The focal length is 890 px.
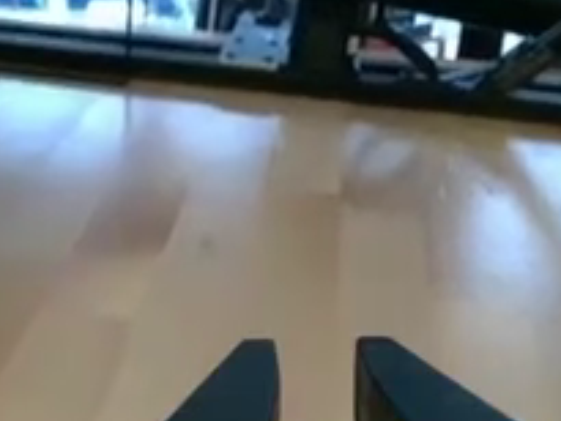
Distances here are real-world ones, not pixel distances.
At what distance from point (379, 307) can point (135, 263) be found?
0.409ft

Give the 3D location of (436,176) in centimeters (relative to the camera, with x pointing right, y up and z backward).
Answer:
(10.3, 2.2, -60.0)

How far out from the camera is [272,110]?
68.9 centimetres

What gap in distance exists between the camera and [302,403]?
36.3cm

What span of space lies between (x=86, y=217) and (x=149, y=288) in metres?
0.09

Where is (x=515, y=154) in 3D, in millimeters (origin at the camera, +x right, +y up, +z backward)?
(169, 40, -655)

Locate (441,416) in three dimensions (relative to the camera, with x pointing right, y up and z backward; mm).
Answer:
(15, -19, -83)

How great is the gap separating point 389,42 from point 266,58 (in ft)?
0.33

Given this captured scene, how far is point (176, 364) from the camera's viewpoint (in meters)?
0.38

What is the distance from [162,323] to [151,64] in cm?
37.0

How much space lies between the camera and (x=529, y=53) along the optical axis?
0.71 m

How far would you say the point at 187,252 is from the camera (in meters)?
0.47

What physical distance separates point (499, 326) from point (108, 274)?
0.19 metres

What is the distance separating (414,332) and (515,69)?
359 millimetres

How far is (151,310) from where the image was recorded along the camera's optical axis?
16.23 inches

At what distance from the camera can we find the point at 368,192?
564 millimetres

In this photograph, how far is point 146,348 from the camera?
0.38 metres

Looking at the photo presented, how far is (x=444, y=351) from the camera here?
1.343ft
